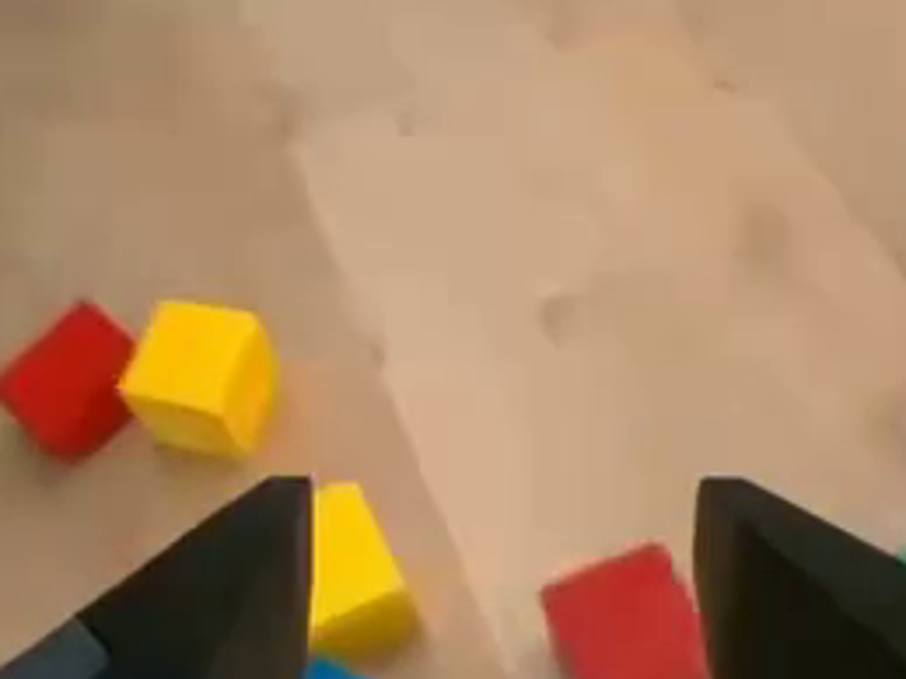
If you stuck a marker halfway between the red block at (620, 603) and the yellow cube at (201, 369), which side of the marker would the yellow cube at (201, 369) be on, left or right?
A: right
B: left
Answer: B
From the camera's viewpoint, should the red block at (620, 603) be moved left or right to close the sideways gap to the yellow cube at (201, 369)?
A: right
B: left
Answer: B
